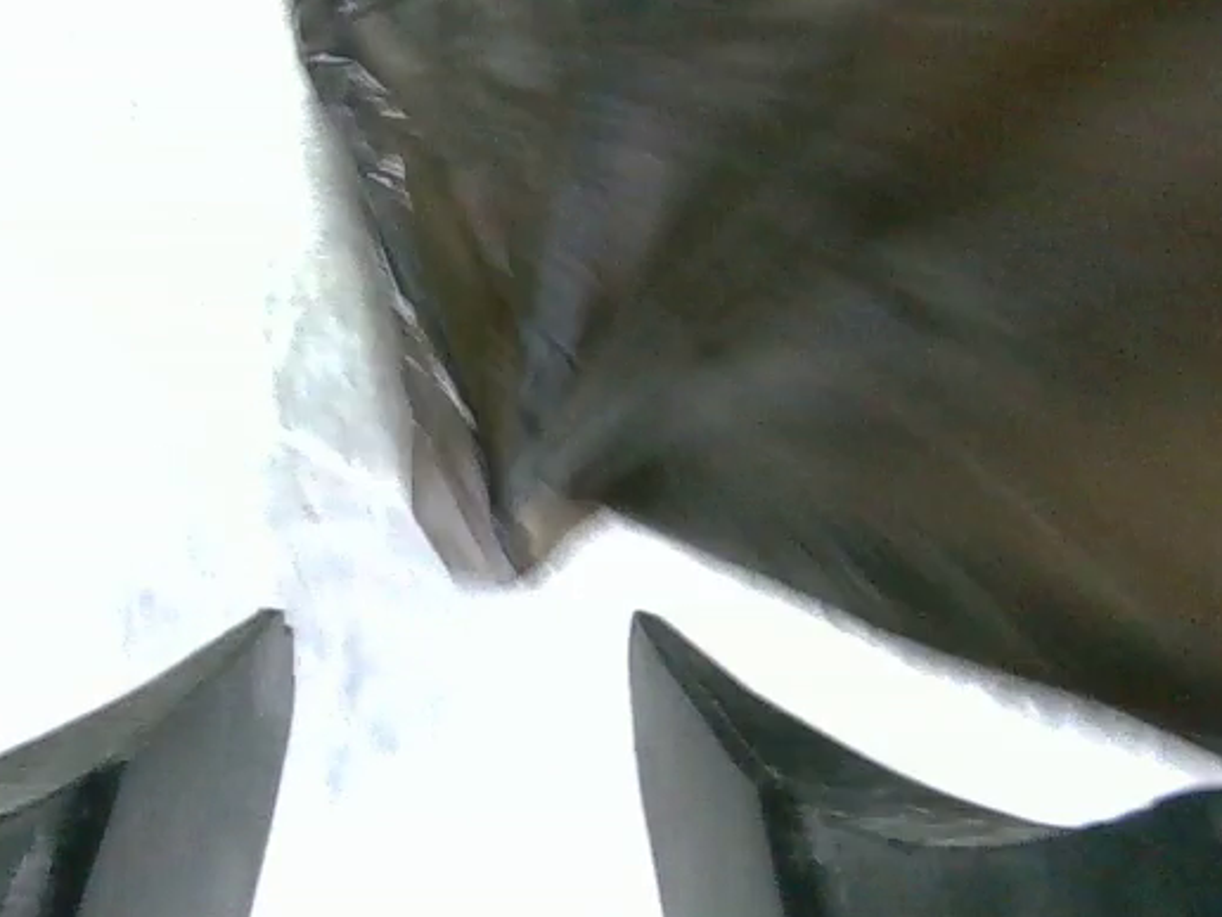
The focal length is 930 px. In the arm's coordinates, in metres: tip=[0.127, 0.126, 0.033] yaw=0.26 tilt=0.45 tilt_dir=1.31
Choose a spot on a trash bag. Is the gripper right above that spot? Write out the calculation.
Trash bag: pixel (695, 169)
Where the gripper would land: (423, 540)
Error right in the picture ≈ 0.044 m
Error up in the picture ≈ 0.066 m
Picture right, in the arm's axes = (cos(yaw), sin(yaw)) = (cos(0.26), sin(0.26)) = (0.966, 0.257)
Picture up, in the arm's axes = (-sin(yaw), cos(yaw)) = (-0.257, 0.966)
Move = error right · picture right + error up · picture up = 0.044 · (0.966, 0.257) + 0.066 · (-0.257, 0.966) = (0.026, 0.075) m
Target = tip + move = (0.127, 0.126) + (0.026, 0.075) = (0.153, 0.201) m
Length of the move = √(0.026² + 0.075²) = 0.079 m
Lined up (within 0.02 m)? 0.079 ≥ 0.02, so no
